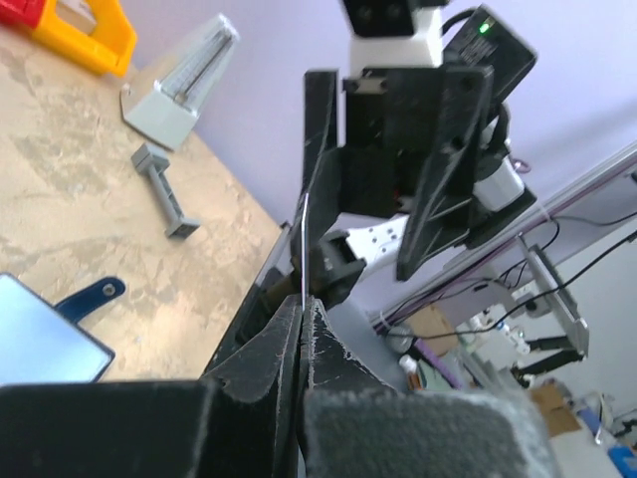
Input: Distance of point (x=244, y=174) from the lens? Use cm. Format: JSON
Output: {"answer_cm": 78.2}
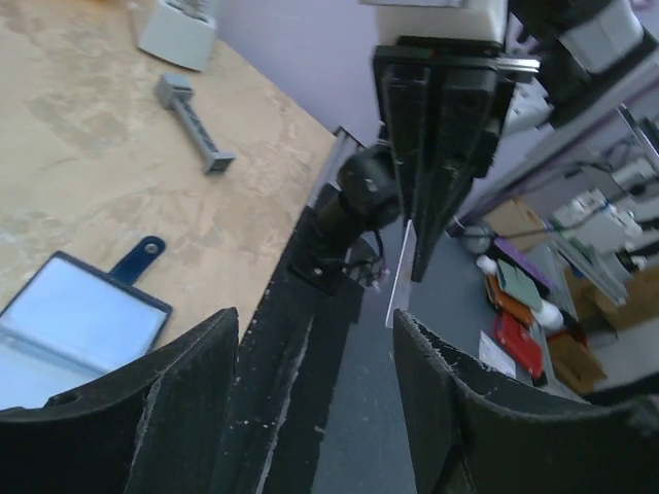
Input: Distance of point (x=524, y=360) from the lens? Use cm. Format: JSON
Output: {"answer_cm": 69.6}
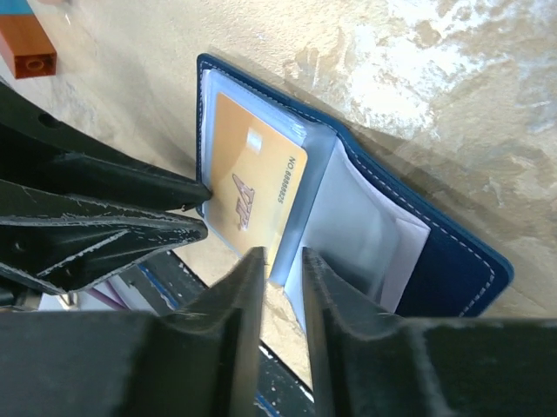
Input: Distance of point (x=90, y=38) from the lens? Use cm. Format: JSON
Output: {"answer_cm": 24.1}
